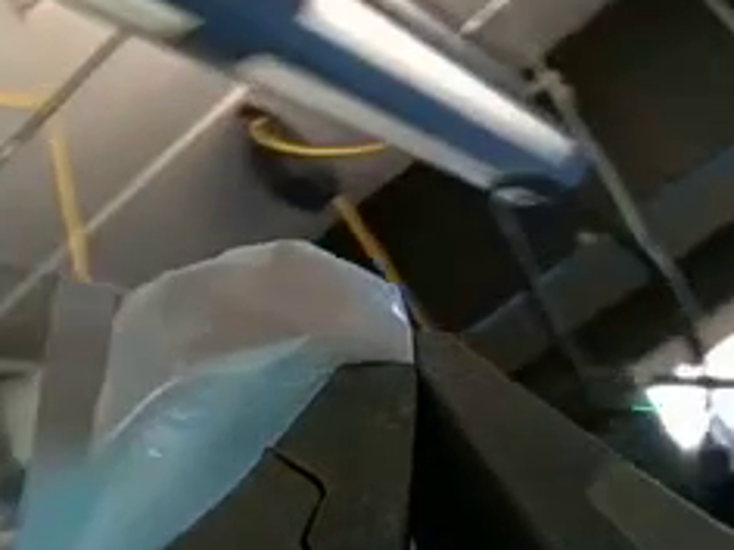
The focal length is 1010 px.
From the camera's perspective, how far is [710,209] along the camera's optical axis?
11.153 feet

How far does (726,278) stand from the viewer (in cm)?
339.8

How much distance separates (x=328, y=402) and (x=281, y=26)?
4.771 feet

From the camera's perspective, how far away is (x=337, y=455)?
7.6 centimetres

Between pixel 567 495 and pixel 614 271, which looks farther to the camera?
pixel 614 271

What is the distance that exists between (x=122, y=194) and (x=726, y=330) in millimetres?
2022

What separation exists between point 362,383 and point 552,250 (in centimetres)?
357.7

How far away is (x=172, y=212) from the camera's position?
11.202 feet

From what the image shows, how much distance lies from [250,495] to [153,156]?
3156mm

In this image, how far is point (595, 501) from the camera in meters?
0.07

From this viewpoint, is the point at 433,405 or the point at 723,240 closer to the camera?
the point at 433,405

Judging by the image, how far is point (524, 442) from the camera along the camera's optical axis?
7.9 centimetres

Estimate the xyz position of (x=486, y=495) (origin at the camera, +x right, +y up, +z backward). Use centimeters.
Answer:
(0.9, -1.6, -7.4)

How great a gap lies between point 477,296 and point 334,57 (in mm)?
2173

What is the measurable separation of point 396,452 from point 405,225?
379.7 centimetres

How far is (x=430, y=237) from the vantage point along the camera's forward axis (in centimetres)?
381.2

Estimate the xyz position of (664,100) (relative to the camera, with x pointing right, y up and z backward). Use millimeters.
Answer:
(1037, 613, -3539)

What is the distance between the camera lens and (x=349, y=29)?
160.0 cm

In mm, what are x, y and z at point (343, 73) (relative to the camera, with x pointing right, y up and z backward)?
(-40, 338, -1661)

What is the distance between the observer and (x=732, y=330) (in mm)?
3375
